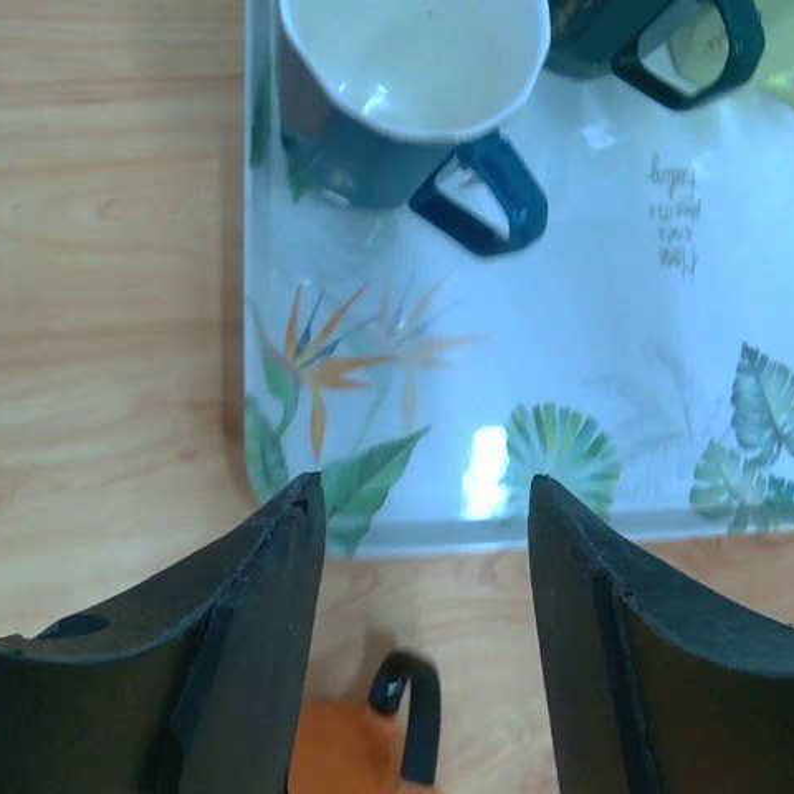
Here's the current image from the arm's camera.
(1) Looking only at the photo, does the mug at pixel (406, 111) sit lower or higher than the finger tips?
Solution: The mug at pixel (406, 111) is higher in the photo.
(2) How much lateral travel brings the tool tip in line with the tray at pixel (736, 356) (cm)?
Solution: About 16 cm right.
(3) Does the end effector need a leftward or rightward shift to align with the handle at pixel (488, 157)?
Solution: Easy: right.
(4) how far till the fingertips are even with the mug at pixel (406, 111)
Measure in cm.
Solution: Estimated 13 cm.
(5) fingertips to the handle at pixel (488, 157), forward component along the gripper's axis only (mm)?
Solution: 155 mm in the pointing direction.
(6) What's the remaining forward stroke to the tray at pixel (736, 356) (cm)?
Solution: Around 17 cm to go.
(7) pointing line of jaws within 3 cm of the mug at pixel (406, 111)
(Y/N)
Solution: Y.
